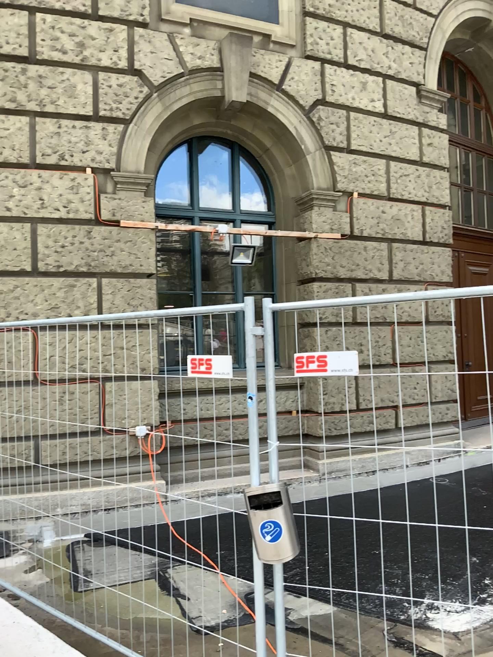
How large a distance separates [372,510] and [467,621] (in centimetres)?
125

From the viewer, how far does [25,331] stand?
11.4ft

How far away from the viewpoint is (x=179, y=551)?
430 cm

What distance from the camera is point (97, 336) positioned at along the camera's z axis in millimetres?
3229

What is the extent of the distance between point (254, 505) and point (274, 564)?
0.94 feet

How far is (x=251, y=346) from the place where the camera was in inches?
92.0

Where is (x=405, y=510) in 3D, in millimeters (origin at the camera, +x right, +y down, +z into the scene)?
(629, 733, 2178)

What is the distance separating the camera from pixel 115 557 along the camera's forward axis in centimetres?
422

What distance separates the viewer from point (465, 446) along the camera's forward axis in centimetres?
209

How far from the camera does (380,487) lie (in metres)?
2.20

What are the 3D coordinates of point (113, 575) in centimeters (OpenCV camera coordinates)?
(-102, 189, 417)

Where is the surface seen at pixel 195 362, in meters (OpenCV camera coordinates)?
(-0.24, 0.16, 2.55)

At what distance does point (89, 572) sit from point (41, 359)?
5.99 feet

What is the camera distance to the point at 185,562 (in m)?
4.23

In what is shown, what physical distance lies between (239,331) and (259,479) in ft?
2.09

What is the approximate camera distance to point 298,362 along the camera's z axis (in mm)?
2344
